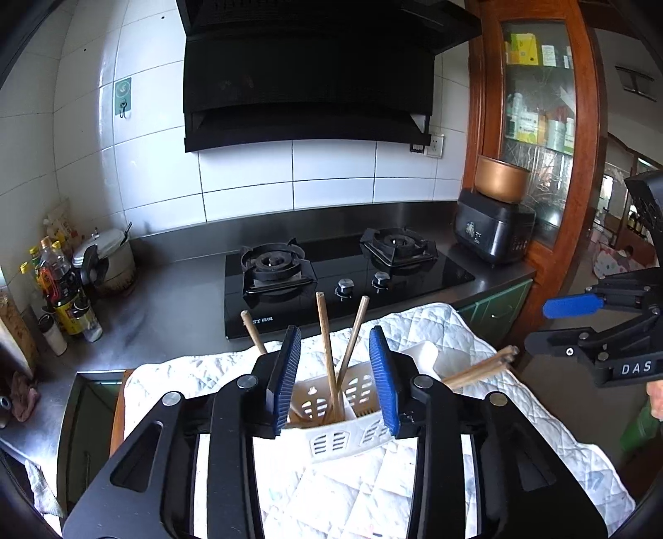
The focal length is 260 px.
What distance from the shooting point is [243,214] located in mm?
868

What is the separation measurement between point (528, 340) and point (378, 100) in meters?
0.871

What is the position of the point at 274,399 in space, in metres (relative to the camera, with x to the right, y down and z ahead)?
(-0.020, 0.043, 0.074)

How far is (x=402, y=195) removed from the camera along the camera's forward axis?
1058 mm

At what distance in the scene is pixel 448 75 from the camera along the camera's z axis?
0.828 meters

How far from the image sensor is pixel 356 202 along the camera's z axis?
100.4cm

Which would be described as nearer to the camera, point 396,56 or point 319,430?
point 319,430

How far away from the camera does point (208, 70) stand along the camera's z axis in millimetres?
510

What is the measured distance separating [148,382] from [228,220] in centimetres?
61.3

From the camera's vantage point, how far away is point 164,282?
27.22 inches

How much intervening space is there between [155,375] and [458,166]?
138.6cm

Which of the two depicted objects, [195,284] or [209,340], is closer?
[209,340]

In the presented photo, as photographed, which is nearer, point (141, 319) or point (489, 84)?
point (141, 319)

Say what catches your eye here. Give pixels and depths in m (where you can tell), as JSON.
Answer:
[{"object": "holder", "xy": [332, 440], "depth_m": 0.237}, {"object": "upright chopsticks", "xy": [325, 332]}]

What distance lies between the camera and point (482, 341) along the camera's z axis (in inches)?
18.38

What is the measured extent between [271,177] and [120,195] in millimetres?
580

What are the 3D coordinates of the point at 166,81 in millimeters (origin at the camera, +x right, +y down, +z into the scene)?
(-553, -614, 529)

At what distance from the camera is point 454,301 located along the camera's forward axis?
2.124 ft
